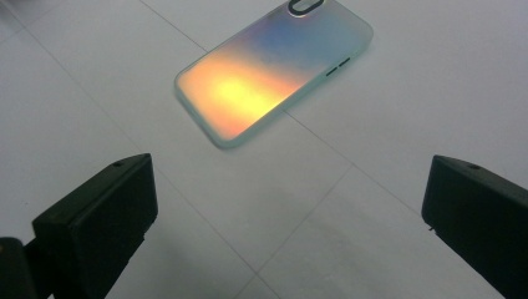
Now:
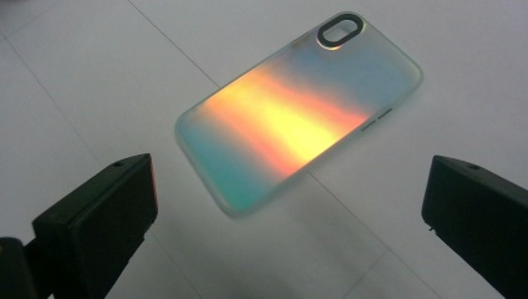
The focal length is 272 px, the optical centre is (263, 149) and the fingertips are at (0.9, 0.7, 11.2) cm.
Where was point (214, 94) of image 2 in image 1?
[204, 56]
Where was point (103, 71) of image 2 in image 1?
[111, 47]
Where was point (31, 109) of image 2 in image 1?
[49, 80]
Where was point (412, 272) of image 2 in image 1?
[373, 180]
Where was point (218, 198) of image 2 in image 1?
[212, 135]
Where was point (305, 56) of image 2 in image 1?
[278, 23]
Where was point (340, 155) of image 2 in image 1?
[311, 97]
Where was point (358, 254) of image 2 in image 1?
[328, 170]
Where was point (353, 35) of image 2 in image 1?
[317, 5]
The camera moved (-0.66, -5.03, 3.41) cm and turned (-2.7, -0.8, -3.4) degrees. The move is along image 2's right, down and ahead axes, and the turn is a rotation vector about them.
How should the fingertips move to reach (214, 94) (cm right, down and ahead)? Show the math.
Match in image 1: (204, 56)
Lens distortion: small
Corrected for the turn = (204, 56) rotated by (2.7, 0.8, 3.4) degrees = (213, 38)
Parallax in y = 38 - 94 = -56 px
Pixels from centre = 38 - 149 = -111 px
Depth = (focal length × move down - pixels from centre × move ahead) / parallax = (272 × (-5.03) - (-111) × 3.41) / (-56) = (-1368.16 - (-378.51)) / (-56) = -989.65 / (-56) = 17.7 cm
Right of the camera = (x - centre x) × depth / focal length = (214 - 263) × 17.7 / 272 = -3.2 cm
Down from the camera = (y - centre y) × depth / focal length = (94 - 149) × 17.7 / 272 = -3.6 cm
Offset = (right, down, depth) - fingertips = (-3.2, -3.6, 17.7) - (0.9, 0.7, 11.2) = (-4.1, -4.3, 6.5) cm
Between the fingers? no
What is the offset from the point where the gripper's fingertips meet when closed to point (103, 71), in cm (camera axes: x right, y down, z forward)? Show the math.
Match in image 1: (111, 47)
Lens distortion: small
Corrected for the turn = (111, 47) rotated by (2.7, 0.8, 3.4) degrees = (120, 24)
Parallax in y = 24 - 71 = -47 px
Pixels from centre = 24 - 149 = -125 px
Depth = (focal length × move down - pixels from centre × move ahead) / parallax = (272 × (-5.03) - (-125) × 3.41) / (-47) = (-1368.16 - (-426.25)) / (-47) = -941.91 / (-47) = 20.0 cm
Right of the camera = (x - centre x) × depth / focal length = (103 - 263) × 20.0 / 272 = -11.8 cm
Down from the camera = (y - centre y) × depth / focal length = (71 - 149) × 20.0 / 272 = -5.7 cm
Offset = (right, down, depth) - fingertips = (-11.8, -5.7, 20.0) - (0.9, 0.7, 11.2) = (-12.7, -6.4, 8.8) cm
Between the fingers? no
